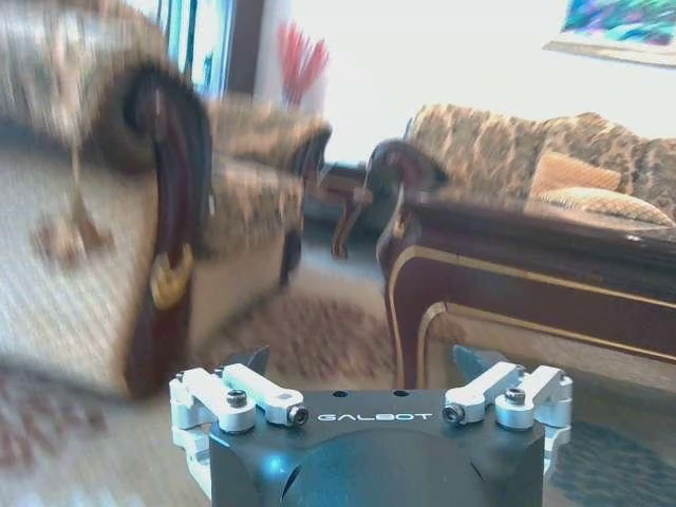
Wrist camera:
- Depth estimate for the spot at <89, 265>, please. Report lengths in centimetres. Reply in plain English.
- The distance from the camera to the spot at <89, 265> is 73 centimetres.
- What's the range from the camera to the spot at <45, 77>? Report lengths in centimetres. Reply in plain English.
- The distance between the lens and the spot at <45, 77> is 52 centimetres.
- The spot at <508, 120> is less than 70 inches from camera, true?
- No
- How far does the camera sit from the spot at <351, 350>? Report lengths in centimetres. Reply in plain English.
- The spot at <351, 350> sits 123 centimetres from the camera.
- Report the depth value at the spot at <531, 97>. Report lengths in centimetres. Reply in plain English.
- The spot at <531, 97> has a depth from the camera of 254 centimetres.
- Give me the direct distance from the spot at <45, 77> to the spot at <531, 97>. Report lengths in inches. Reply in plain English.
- The straight-line distance between the spot at <45, 77> and the spot at <531, 97> is 105 inches.
